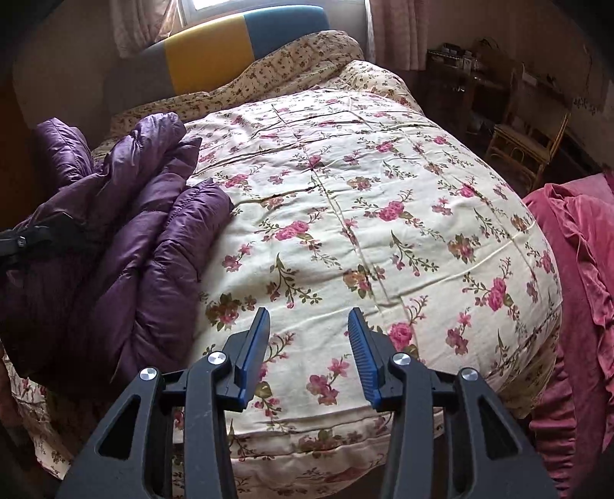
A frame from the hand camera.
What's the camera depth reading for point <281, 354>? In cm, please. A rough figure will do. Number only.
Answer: 14
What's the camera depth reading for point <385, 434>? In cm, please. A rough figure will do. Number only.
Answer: 11
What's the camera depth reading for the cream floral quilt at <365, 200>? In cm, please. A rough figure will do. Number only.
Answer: 22
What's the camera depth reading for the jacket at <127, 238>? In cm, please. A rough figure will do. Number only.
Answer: 14
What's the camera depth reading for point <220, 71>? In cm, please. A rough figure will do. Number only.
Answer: 71
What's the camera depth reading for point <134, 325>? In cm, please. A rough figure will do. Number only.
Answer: 13
